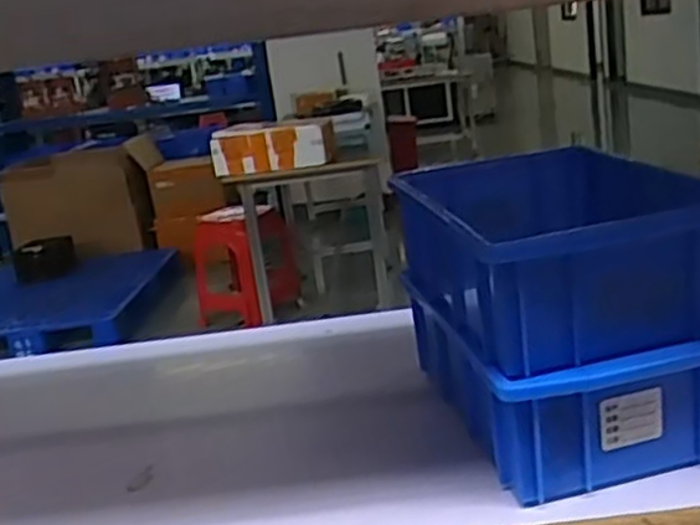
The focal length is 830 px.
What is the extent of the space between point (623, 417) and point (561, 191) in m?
0.193

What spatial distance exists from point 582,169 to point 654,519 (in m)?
0.225

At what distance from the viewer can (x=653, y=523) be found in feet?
1.152

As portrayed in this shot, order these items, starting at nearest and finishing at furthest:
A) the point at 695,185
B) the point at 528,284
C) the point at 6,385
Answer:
the point at 528,284 → the point at 695,185 → the point at 6,385

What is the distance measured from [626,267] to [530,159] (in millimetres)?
171

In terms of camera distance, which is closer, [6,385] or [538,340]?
[538,340]

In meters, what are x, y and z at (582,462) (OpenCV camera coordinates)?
(0.104, 0.089, 0.367)

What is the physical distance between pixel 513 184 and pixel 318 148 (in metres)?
2.253

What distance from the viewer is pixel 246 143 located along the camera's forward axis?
271.9 centimetres

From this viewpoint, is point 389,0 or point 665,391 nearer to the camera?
point 389,0

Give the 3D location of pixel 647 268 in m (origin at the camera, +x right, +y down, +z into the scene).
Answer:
(0.128, 0.003, 0.349)

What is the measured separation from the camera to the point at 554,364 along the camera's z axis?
13.89 inches

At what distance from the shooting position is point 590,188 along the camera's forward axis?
506mm

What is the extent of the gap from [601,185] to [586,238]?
0.171 meters

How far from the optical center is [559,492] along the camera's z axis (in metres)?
0.367

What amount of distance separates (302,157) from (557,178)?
2.259 meters

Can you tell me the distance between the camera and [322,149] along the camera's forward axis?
274.1 centimetres

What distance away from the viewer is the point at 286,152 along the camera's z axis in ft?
8.931

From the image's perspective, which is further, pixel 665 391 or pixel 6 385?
pixel 6 385

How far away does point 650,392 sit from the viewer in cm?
36.5

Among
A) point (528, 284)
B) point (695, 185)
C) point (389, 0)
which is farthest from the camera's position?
point (695, 185)

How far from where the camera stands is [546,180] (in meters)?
0.516

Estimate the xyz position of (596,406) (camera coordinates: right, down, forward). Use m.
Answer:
(0.108, 0.063, 0.360)
